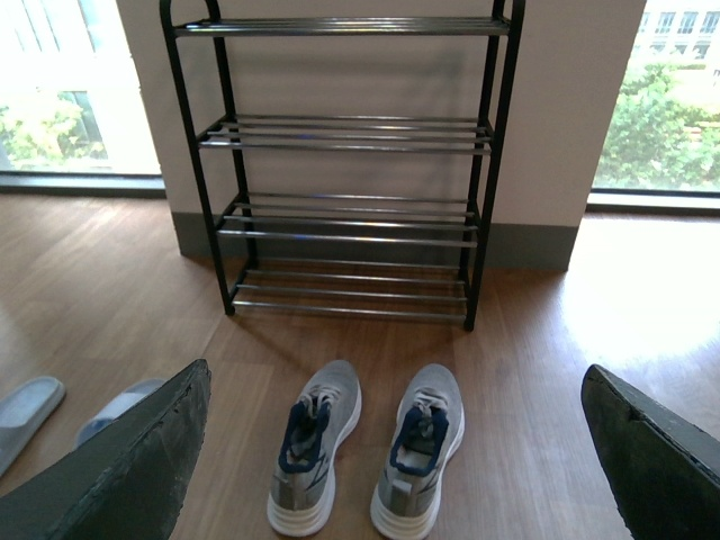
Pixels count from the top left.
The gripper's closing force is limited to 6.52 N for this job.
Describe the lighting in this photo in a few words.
Bright window backlight, dim foreground
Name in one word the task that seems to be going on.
Tidying
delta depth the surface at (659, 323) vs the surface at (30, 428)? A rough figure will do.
Approximately 8 inches.
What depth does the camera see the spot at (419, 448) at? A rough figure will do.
Approximately 23 inches.
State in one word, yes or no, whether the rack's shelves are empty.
Yes
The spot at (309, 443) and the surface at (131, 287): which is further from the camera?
The surface at (131, 287).
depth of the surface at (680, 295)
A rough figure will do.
Approximately 39 inches.
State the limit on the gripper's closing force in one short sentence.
The closing force is limited to 6.52 N.
